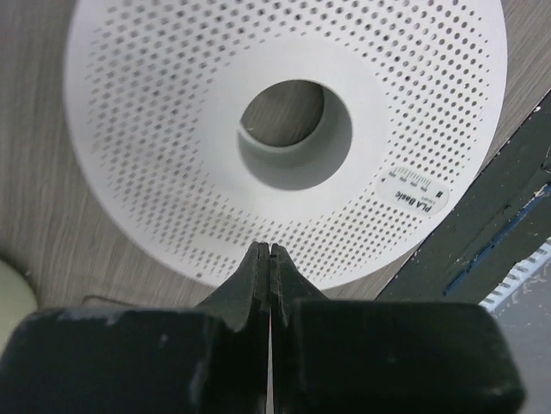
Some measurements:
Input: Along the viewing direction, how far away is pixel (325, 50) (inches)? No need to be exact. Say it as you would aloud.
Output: six inches
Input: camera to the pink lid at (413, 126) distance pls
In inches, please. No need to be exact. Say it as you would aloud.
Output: pink lid not found
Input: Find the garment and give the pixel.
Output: garment not found
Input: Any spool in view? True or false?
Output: true
